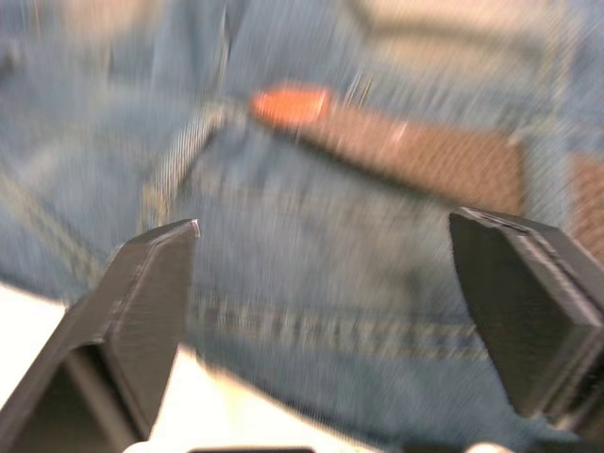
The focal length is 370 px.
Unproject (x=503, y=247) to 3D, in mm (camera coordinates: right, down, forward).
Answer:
(41, 5, 75)

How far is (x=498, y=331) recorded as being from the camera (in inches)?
3.09

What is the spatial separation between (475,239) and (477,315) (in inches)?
0.73

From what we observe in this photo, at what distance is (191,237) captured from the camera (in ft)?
0.32

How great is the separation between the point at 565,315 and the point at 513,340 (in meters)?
0.02

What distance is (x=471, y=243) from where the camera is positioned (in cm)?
9.1

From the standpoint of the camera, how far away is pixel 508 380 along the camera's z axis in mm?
76

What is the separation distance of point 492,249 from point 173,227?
75 millimetres

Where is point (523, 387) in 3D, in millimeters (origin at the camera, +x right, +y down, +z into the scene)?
(43, 32, 71)

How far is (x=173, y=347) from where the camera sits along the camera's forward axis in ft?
0.27

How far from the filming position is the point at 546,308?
6.3cm

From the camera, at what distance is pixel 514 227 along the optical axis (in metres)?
0.08

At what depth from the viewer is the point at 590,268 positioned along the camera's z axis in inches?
2.57

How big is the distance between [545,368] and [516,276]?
1.7cm

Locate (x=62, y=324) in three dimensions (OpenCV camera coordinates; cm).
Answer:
(-4.1, 1.7, 6.3)

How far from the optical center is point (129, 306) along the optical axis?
0.06 metres

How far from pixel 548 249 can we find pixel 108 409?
0.09 metres
